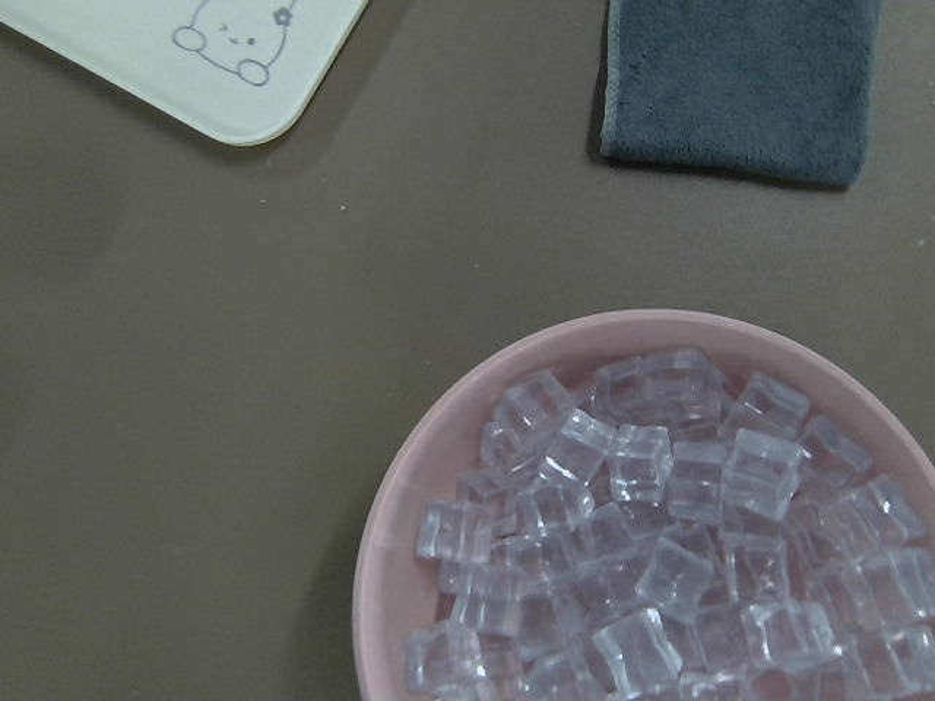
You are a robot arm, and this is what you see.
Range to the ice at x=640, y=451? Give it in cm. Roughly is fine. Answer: Around 27 cm.
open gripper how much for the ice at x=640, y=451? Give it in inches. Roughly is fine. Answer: I'd put it at 1 in.
